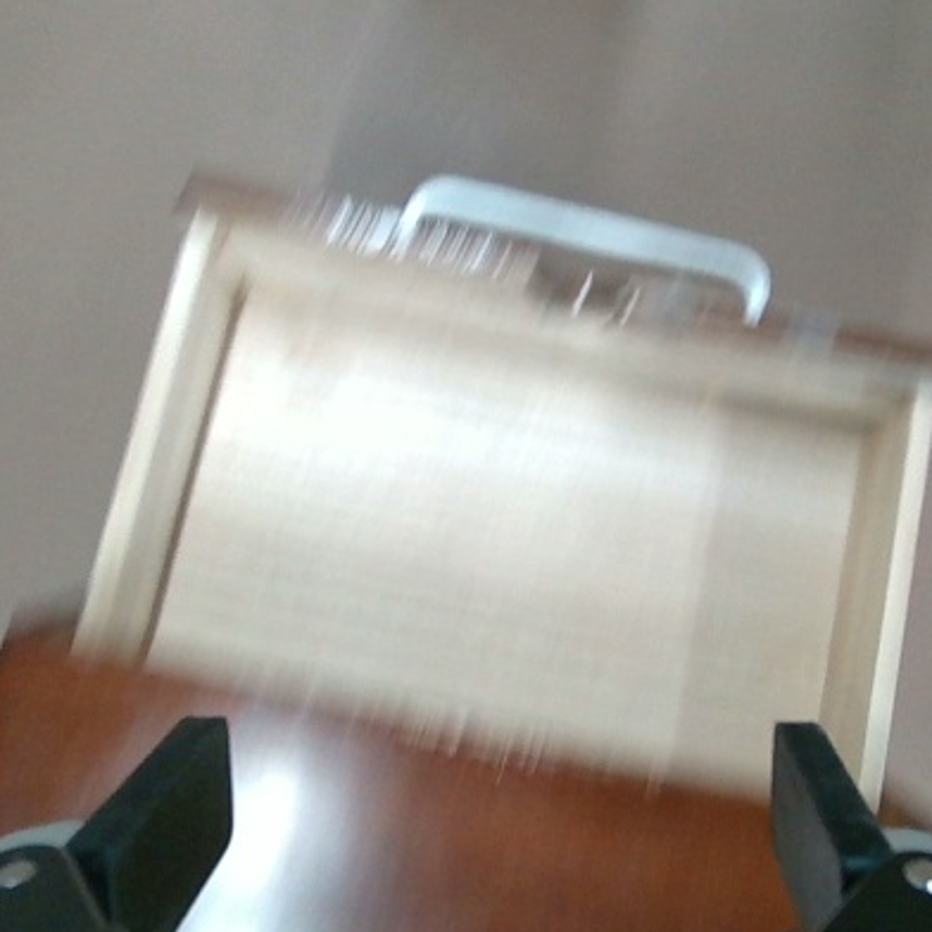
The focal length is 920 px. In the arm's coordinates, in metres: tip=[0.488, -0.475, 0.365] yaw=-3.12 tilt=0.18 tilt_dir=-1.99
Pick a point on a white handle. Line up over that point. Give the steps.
White handle: at (507, 210)
Going straight down, the gripper lands at: (497, 603)
Offset right in the picture ~ 0.010 m
Offset up in the picture ~ 0.210 m
Picture right, in the arm's axes = (cos(yaw), sin(yaw)) = (cos(-3.12), sin(-3.12)) = (-1.000, -0.022)
Picture up, in the arm's axes = (-sin(yaw), cos(yaw)) = (0.022, -1.000)
Move = offset right * picture right + offset up * picture up = 0.010 * (-1.000, -0.022) + 0.210 * (0.022, -1.000) = (-0.005, -0.210) m
New position = tip + move = (0.488, -0.475) + (-0.005, -0.210) = (0.483, -0.685) m
Length of the move = sqrt((-0.005)**2 + (-0.210)**2) = 0.210 m
Already lined up (within 0.02 m)? 0.210 >= 0.02, so no
